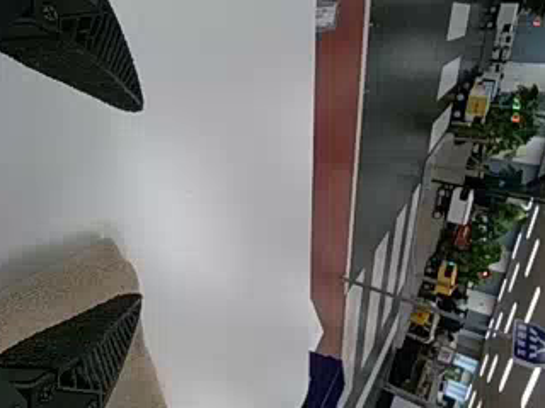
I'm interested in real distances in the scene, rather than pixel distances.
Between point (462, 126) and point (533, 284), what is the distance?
382.5 cm

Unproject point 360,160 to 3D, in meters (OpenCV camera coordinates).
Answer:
(0.826, -0.408, 3.430)

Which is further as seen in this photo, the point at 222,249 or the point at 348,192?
the point at 348,192

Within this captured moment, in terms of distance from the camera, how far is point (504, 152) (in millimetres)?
8396

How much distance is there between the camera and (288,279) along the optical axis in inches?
25.52

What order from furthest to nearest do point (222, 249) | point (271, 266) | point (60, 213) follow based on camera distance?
point (271, 266) > point (222, 249) > point (60, 213)

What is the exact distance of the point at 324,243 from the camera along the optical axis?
10.393ft

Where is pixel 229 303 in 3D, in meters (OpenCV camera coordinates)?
(-0.058, 0.135, 0.503)

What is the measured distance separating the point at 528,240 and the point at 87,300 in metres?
11.238

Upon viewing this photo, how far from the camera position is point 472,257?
944.1cm

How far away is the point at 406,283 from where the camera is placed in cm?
692.4

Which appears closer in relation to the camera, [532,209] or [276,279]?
[276,279]

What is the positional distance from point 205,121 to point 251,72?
9.2 cm

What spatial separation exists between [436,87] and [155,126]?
20.579 feet

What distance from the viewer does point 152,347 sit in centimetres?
39.6

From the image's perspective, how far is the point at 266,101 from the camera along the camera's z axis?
0.468m

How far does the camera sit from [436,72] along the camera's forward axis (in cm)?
546.6

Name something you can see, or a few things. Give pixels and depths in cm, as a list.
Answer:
- towel (62, 288): 29.4 cm
